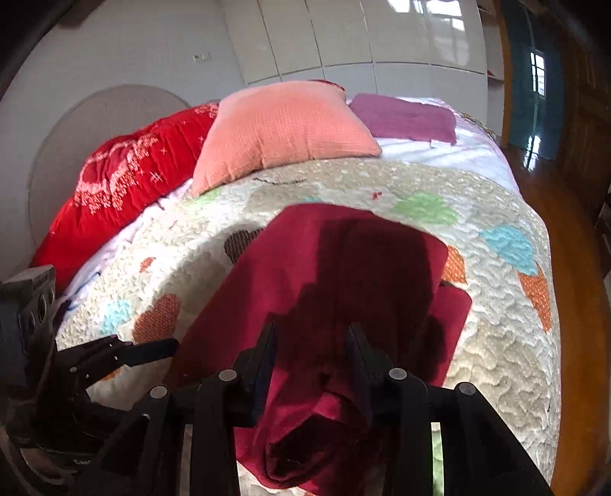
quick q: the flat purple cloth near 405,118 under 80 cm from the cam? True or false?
true
